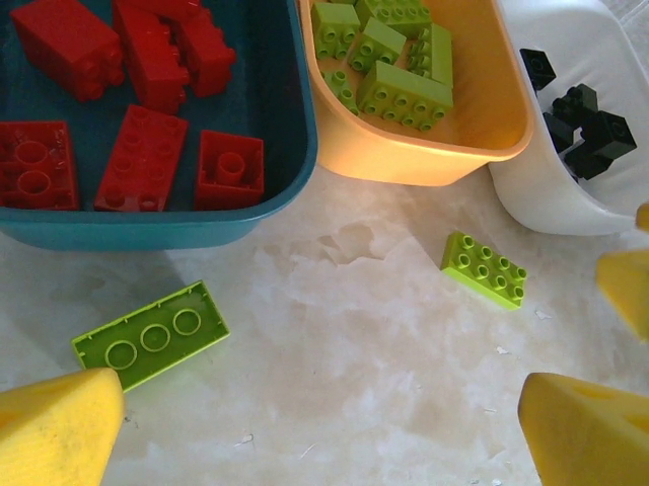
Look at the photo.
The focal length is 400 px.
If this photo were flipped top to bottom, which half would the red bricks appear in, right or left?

left

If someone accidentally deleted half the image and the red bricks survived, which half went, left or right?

right

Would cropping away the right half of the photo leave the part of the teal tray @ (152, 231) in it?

yes

